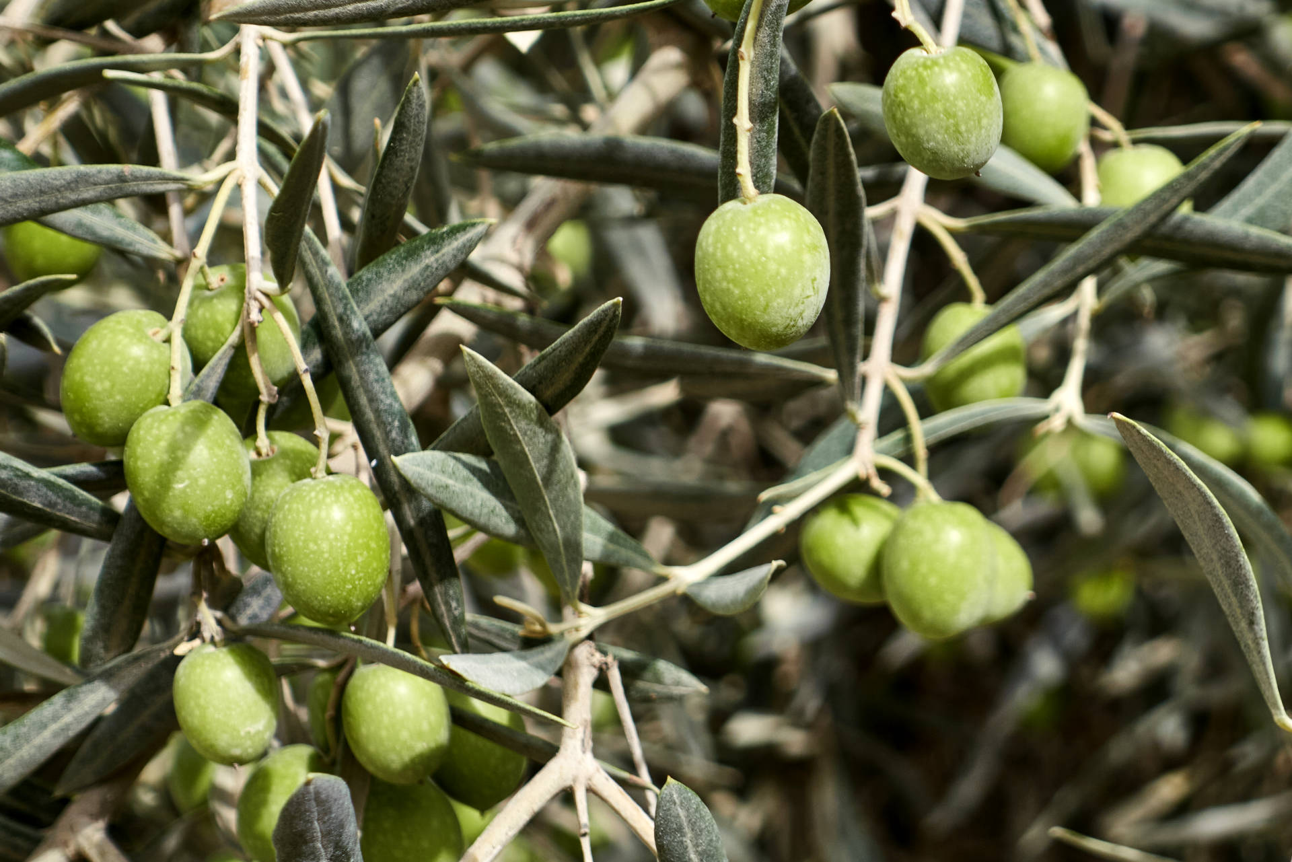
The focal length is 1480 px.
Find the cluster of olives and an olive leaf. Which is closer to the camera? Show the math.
Cluster of olives: pixel (916, 561), depth ≈ 25.6 cm
Olive leaf: pixel (533, 468), depth ≈ 22.7 cm
Comparison: 22.7 < 25.6
Closer: olive leaf
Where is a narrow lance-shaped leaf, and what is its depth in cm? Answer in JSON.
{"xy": [387, 437], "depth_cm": 22.7}
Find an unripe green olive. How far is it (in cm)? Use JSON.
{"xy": [762, 270], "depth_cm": 19.9}
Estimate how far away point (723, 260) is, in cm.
20.2
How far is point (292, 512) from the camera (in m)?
0.21
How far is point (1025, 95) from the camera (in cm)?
28.4
